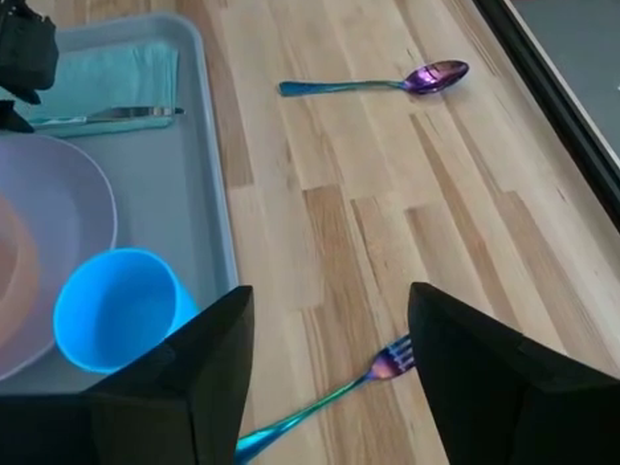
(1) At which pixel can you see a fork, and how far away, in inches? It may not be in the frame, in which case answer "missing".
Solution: (349, 383), 13.7 inches
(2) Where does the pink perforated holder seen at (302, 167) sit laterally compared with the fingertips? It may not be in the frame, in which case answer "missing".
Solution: missing
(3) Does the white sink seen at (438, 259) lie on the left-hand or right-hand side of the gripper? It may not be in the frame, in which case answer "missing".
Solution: missing
